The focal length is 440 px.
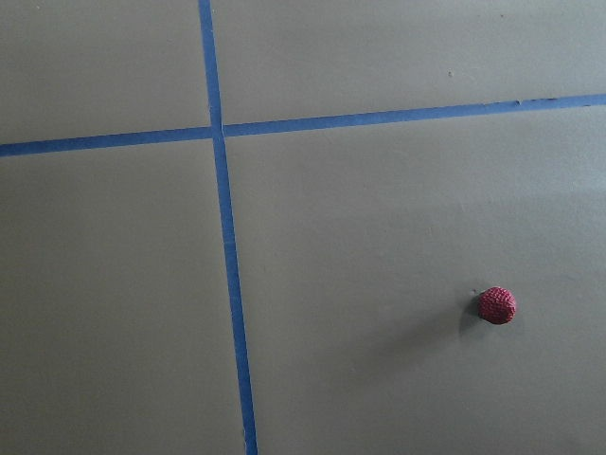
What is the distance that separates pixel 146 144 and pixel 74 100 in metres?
0.066

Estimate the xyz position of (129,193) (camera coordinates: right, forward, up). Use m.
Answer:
(-0.140, 0.355, 0.029)

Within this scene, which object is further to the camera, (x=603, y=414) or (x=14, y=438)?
(x=603, y=414)

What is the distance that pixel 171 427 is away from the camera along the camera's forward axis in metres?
0.354

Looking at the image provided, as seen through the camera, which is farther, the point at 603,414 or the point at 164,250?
the point at 603,414

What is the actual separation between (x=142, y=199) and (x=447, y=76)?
0.278m

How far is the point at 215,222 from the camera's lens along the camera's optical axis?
0.361 m

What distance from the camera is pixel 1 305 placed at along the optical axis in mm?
344

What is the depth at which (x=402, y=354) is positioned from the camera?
374mm

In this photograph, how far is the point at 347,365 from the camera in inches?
14.55

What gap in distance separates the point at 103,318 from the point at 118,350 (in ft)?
0.091

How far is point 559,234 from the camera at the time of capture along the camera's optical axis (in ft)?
1.278

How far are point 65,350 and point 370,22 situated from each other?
36.8 centimetres

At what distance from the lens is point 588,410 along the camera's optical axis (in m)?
0.389

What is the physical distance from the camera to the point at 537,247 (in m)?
0.388

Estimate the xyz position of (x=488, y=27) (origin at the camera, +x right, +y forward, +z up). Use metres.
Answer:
(0.162, 0.386, 0.178)

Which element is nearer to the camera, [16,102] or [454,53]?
[16,102]

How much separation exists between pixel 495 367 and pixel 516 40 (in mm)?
288

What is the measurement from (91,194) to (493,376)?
1.214 feet

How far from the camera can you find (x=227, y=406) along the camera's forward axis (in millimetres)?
359

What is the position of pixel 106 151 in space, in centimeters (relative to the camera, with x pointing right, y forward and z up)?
(-15.8, 35.4, 6.3)
